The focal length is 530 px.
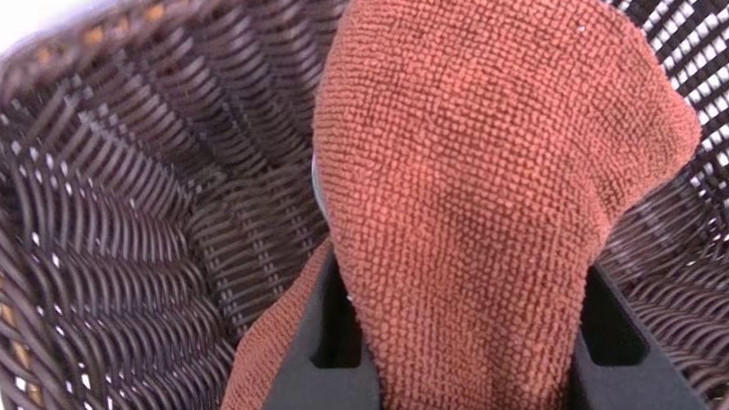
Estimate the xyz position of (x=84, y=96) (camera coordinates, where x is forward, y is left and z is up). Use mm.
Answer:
(181, 90, 35)

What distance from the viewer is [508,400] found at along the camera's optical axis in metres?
0.079

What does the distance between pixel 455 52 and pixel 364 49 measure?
0.015 meters

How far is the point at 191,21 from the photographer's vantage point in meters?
0.175

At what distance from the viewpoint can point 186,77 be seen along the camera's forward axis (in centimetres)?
19.4

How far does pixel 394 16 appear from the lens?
0.275 feet

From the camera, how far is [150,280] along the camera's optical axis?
0.210 m

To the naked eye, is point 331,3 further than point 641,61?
Yes

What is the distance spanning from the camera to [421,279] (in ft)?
0.260

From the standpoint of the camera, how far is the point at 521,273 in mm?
76

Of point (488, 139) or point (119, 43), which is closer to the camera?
point (488, 139)

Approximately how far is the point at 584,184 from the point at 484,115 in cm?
1.9

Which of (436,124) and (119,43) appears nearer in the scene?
(436,124)

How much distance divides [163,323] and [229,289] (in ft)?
0.138

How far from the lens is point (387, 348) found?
0.079 metres

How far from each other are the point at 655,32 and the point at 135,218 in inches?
9.68

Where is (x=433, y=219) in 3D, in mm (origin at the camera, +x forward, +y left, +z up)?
(79, -11, -2)

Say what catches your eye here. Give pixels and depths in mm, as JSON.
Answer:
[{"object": "cloth", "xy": [474, 195], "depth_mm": 77}]
